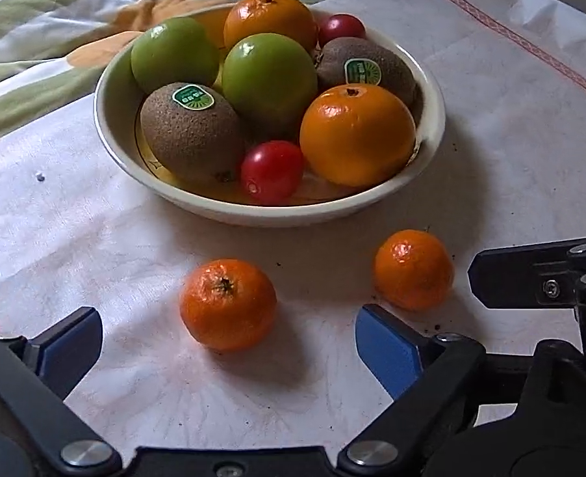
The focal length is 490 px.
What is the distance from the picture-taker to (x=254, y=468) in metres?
0.062

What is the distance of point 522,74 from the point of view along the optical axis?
357mm

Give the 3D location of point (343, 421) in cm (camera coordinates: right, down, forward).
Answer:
(2.3, 7.6, 19.1)

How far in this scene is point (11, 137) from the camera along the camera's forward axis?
11.17 inches

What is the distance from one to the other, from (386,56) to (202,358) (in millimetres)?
194

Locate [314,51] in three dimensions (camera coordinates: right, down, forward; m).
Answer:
(0.016, -0.117, 0.292)

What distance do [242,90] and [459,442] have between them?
0.711 ft

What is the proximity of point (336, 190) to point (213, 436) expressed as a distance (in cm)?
13.2

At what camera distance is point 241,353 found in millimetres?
206

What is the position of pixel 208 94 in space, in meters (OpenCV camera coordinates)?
(-0.043, -0.074, 0.241)

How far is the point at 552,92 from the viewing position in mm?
345

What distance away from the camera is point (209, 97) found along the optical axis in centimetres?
24.0

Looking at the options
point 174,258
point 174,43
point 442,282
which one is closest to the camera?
point 442,282

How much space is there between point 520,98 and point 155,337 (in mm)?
308

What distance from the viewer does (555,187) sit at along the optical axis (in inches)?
11.03

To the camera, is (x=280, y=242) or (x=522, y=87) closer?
(x=280, y=242)

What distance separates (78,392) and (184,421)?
1.90 inches

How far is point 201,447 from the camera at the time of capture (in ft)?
0.588

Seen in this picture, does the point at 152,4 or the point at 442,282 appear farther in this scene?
the point at 152,4

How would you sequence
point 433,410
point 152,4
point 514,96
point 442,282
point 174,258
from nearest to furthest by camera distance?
1. point 433,410
2. point 442,282
3. point 174,258
4. point 514,96
5. point 152,4

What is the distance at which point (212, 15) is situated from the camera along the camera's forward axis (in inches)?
12.38

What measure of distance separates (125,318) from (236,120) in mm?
113

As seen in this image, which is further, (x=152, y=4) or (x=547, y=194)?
(x=152, y=4)
